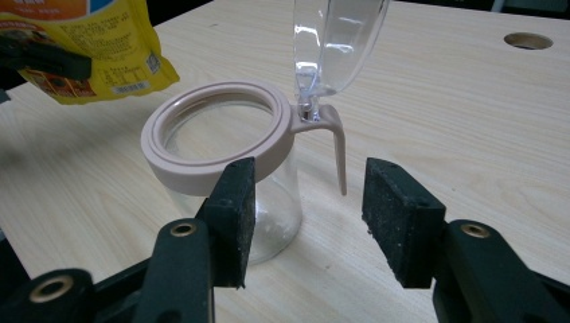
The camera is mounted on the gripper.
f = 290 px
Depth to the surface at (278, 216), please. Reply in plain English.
Seen from the camera, the surface at (278, 216) lies at a depth of 17.6 cm.

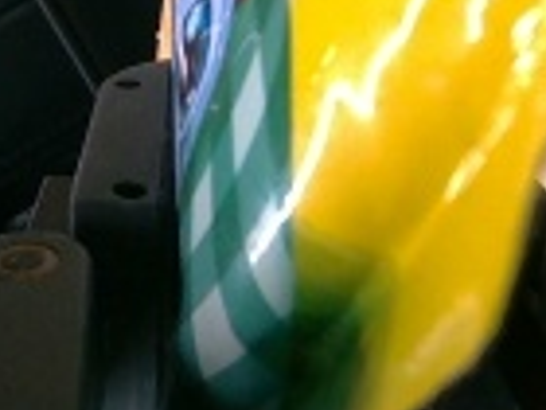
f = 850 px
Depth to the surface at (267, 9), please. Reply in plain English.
Seen from the camera, the surface at (267, 9) lies at a depth of 7.4 cm.

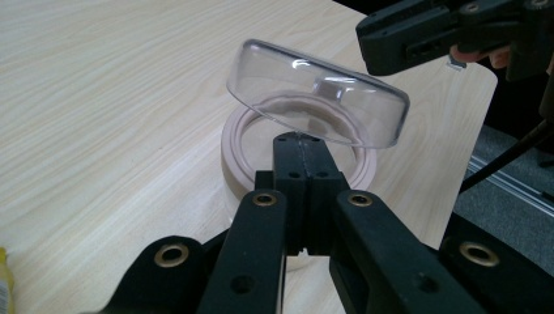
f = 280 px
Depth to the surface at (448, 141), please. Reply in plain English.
Seen from the camera, the surface at (448, 141) lies at a depth of 29.7 cm.

